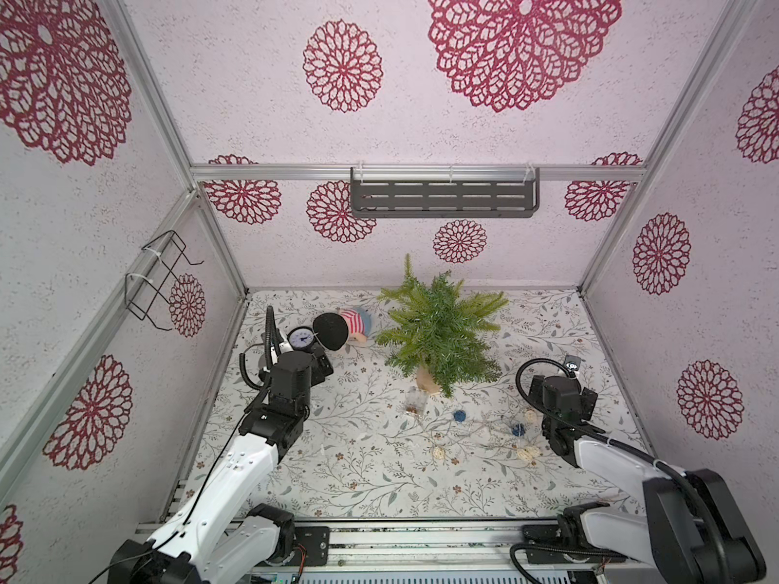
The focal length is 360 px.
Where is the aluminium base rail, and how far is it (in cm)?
(370, 551), 75.9 cm
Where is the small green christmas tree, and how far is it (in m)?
(440, 330), 0.758 m
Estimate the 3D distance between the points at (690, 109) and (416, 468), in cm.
103.4
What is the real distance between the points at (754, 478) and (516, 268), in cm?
77.6
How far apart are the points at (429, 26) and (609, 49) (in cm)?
38.2
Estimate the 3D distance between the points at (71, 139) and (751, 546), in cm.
114.3
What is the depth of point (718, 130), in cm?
76.1
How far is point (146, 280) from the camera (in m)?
0.76
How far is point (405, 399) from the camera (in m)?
0.97
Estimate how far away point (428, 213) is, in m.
0.95
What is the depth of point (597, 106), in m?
0.84
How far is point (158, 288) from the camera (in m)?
0.79
